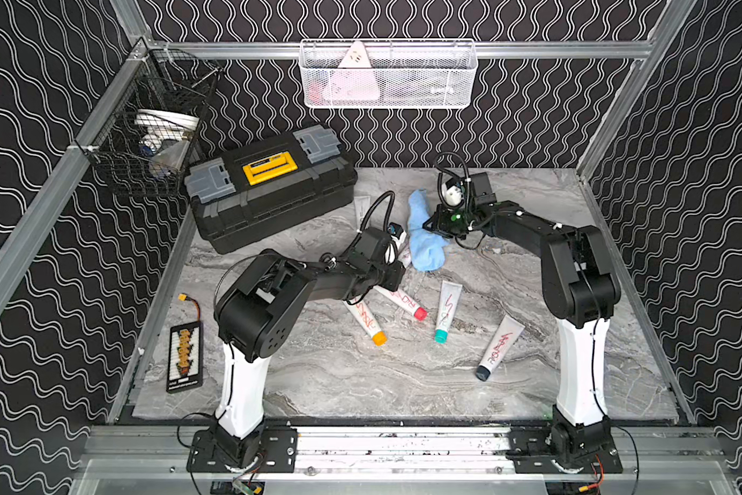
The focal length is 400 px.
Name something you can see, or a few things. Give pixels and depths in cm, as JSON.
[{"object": "white tube dark blue cap", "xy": [510, 328], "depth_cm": 91.0}, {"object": "black battery pack card", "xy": [186, 373], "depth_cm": 83.9}, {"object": "white tube teal cap", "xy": [450, 292], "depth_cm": 96.2}, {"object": "black toolbox yellow latch", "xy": [266, 190], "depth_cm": 96.3}]
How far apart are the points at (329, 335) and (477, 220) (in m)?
0.42
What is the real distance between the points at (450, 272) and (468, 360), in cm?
21.9
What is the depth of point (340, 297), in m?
0.71
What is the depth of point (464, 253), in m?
1.04
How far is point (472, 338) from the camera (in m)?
0.90
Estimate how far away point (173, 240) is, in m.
1.10
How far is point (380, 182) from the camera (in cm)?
119.9
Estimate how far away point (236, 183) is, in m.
0.95
